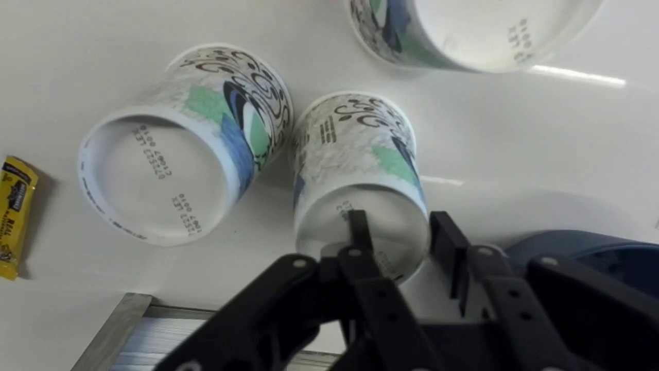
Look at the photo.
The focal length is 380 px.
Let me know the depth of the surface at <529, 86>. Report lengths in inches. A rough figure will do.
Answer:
Approximately 10 inches.
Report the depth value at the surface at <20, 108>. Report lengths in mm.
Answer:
Maybe 251 millimetres.
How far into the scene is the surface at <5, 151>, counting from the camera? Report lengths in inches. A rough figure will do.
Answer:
10 inches or so.
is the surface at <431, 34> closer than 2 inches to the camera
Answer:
No
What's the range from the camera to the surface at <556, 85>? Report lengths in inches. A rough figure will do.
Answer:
It's 10 inches away.
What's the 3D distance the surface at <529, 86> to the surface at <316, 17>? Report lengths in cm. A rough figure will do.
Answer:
Close to 14 centimetres.
